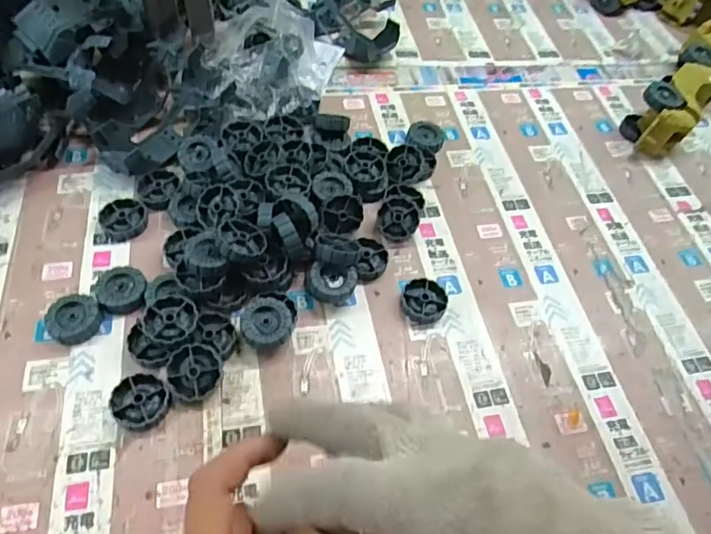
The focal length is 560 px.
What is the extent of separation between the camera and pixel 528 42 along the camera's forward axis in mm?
719

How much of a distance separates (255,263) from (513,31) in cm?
50.9

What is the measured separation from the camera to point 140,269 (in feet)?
1.516

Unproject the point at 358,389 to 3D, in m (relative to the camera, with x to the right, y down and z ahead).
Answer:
(0.002, 0.093, 0.423)

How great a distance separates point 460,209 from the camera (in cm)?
54.3

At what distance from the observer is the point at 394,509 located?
0.230 m

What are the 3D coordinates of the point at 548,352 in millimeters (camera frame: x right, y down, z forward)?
(160, 71, 462)

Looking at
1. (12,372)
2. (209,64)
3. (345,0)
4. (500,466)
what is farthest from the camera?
(345,0)

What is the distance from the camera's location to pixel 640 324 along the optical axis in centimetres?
48.4

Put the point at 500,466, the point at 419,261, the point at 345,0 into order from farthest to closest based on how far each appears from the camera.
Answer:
the point at 345,0 → the point at 419,261 → the point at 500,466

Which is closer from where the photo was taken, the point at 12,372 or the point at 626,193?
the point at 12,372

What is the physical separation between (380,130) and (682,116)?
31.0 centimetres

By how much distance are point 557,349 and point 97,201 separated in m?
0.423

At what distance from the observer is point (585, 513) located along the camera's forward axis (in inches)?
9.20

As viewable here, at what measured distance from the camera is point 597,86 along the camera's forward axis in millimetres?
678

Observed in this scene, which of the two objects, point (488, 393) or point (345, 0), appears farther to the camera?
point (345, 0)

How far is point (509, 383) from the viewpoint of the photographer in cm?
44.1

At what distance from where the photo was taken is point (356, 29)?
69.9cm

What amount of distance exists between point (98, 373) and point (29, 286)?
104mm

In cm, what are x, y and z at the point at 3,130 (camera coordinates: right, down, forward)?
(-29.8, -11.6, 47.3)

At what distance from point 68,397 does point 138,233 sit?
0.481 ft

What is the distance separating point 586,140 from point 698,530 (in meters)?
0.397

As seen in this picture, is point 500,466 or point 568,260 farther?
point 568,260
